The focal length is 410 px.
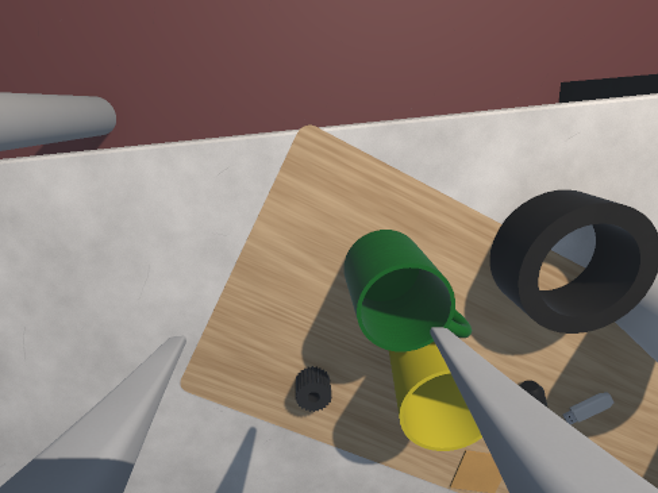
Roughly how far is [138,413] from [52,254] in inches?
11.24

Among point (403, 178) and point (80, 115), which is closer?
point (403, 178)

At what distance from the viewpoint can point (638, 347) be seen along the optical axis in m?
0.404

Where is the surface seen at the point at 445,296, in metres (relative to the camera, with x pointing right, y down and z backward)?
(0.082, 0.036, -0.293)

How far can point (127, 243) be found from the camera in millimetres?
330

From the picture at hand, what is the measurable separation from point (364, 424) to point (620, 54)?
1.117 meters

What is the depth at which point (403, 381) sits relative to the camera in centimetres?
30.8

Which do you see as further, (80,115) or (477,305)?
(80,115)

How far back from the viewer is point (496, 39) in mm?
999

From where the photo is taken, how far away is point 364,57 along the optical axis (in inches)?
38.79

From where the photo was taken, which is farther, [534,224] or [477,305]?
[477,305]

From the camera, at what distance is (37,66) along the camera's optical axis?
3.044 ft

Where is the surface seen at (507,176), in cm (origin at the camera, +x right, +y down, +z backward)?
(14.3, -5.6, -33.9)

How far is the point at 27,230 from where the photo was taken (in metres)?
0.320

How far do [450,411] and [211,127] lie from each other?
34.95 inches

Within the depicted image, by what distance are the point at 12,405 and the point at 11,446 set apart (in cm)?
5.2

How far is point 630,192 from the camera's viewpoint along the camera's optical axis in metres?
0.352
